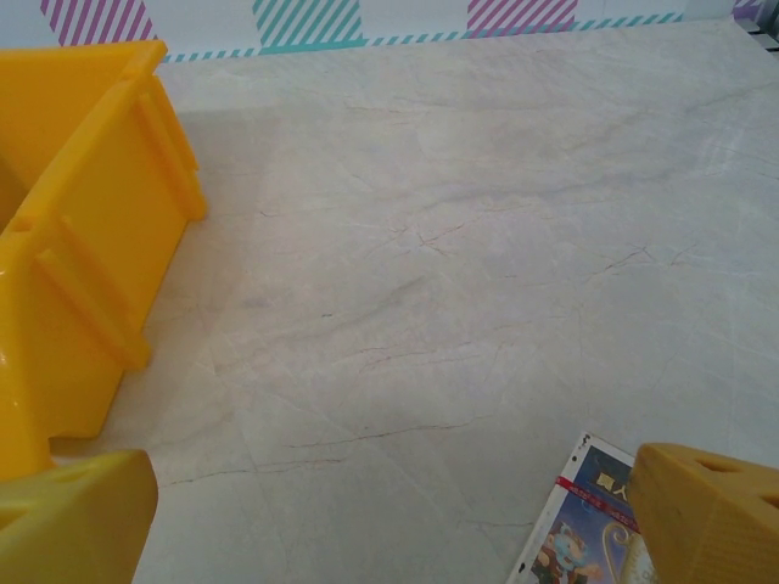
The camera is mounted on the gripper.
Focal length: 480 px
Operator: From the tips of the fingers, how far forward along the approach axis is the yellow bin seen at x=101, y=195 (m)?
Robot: About 0.101 m, forward only.
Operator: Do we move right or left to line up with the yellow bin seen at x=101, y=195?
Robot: Left!
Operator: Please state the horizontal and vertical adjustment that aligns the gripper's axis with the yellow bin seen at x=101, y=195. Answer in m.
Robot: Move 0.104 m to the left and 0.029 m up.
